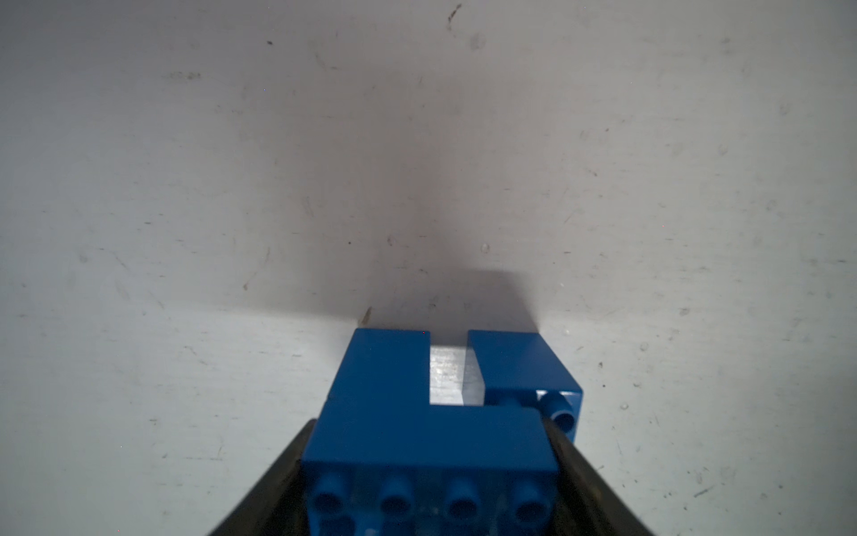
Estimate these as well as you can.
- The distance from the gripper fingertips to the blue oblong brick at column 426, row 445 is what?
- ~0.028 meters.
